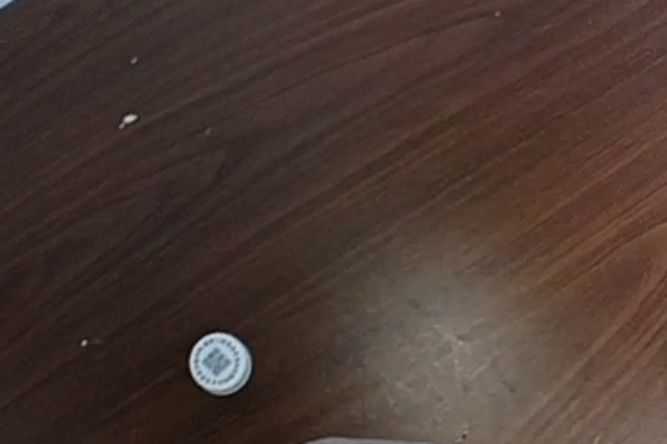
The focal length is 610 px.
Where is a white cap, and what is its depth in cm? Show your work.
Location: (218, 360)
Edge pixels: (220, 333), (220, 394)
Size in pixels = 394 - 333 = 61 px
Real size: about 3.1 cm
Distance from the camera = focal length * real size / size in pixels = 610 * 3.1 / 61 = 31.0 cm
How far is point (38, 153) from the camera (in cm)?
34.4
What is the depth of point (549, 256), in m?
0.33
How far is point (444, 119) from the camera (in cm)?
36.0
